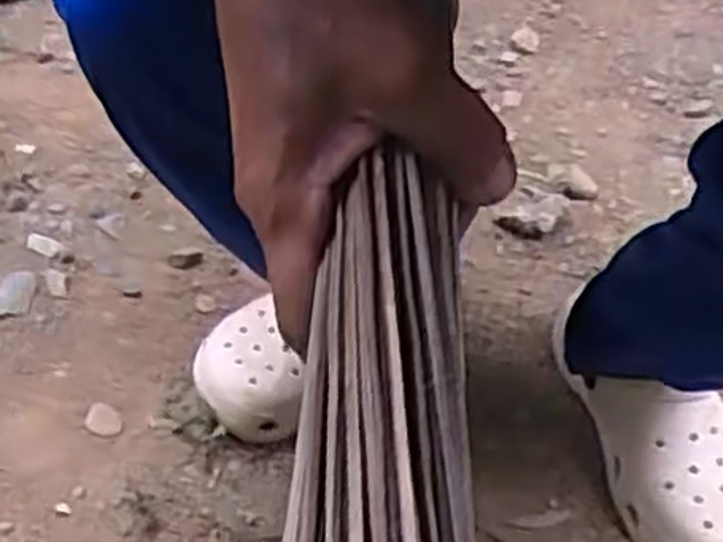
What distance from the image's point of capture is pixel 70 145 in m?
0.899

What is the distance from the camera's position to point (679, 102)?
1.083 m

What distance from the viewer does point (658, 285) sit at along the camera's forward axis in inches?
22.68

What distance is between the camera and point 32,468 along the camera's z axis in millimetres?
636

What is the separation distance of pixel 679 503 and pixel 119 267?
1.469 ft

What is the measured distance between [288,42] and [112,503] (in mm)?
428

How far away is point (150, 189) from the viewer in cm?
87.3

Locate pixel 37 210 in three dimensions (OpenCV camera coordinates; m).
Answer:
(-0.274, -0.051, 0.816)

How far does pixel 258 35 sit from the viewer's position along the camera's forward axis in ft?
0.972

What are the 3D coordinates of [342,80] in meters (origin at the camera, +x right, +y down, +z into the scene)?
(-0.007, -0.054, 0.290)

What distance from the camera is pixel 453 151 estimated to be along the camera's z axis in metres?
0.300

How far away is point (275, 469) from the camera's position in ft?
2.214

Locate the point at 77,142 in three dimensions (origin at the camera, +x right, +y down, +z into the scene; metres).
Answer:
(-0.264, -0.119, 0.905)

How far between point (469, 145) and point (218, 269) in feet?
1.751

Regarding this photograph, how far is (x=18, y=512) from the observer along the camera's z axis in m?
0.606
